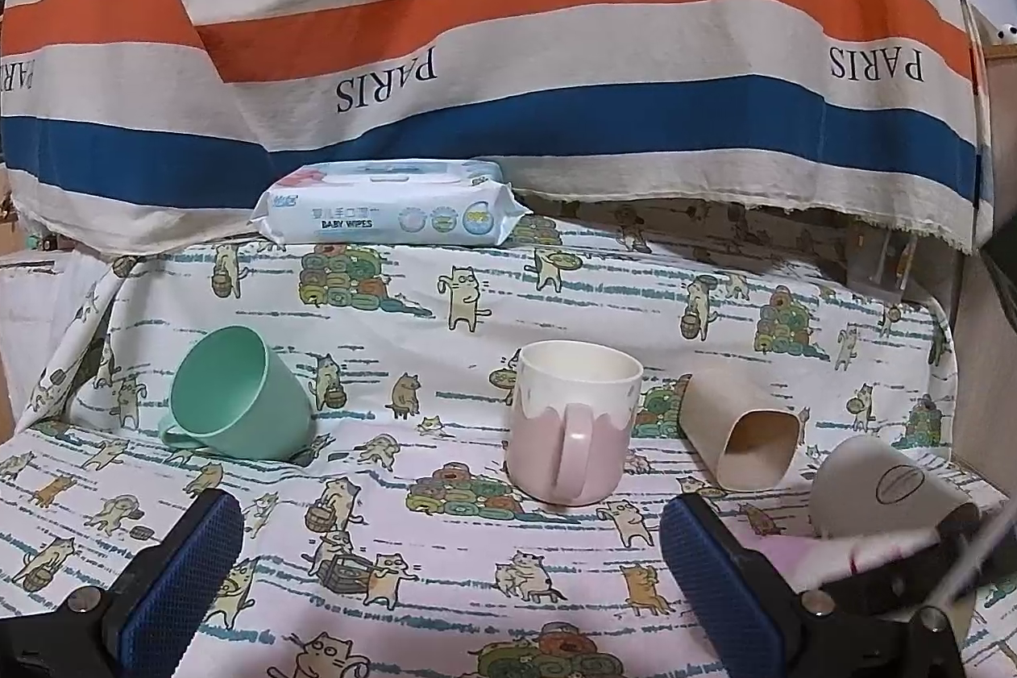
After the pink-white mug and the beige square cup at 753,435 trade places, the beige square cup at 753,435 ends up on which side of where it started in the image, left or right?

left

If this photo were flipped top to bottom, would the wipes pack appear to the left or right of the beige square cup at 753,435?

left

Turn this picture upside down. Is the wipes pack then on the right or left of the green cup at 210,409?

left

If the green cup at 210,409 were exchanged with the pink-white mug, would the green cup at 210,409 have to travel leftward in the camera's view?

no

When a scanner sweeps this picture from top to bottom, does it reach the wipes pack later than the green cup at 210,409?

no

